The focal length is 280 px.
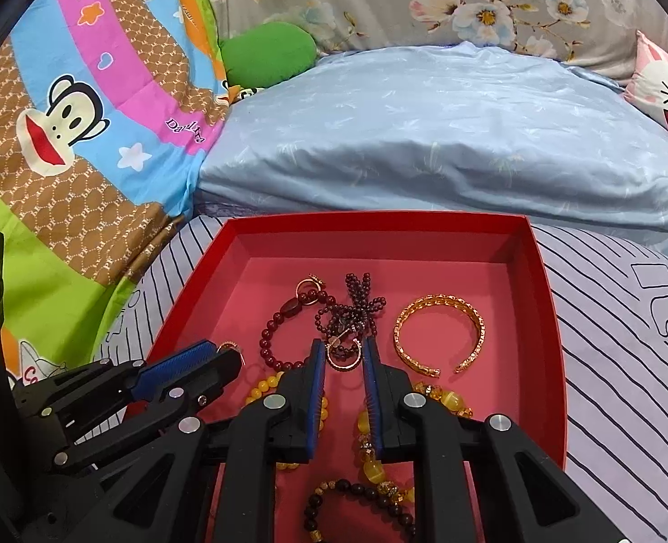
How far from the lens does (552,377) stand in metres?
0.096

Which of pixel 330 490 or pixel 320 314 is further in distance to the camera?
pixel 320 314

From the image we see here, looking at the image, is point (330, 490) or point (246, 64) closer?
point (330, 490)

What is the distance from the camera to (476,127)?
278mm

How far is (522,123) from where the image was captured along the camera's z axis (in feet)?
0.892

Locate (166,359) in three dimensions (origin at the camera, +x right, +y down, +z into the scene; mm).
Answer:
(-88, 45, 122)

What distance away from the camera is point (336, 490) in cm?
12.0

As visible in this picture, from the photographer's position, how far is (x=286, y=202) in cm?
38.4

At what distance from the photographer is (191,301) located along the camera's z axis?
19.5 cm

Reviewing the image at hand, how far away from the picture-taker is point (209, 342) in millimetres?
147

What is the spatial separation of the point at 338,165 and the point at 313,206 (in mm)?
71

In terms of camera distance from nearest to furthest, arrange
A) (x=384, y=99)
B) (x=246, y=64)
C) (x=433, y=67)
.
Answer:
(x=384, y=99) < (x=433, y=67) < (x=246, y=64)

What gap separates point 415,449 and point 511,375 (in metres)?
0.112

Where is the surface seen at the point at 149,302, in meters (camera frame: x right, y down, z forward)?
(-0.213, 0.034, 0.270)

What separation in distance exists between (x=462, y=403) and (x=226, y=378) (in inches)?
5.08

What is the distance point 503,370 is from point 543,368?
0.034 metres

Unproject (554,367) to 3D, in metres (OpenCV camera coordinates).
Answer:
(0.104, 0.045, 0.096)

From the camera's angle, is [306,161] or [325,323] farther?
[306,161]

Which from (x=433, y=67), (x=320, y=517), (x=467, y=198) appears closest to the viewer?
(x=320, y=517)

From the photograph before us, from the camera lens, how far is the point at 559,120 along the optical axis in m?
0.271

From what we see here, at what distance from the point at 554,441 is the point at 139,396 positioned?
0.640 feet

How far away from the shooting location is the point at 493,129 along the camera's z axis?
10.58 inches
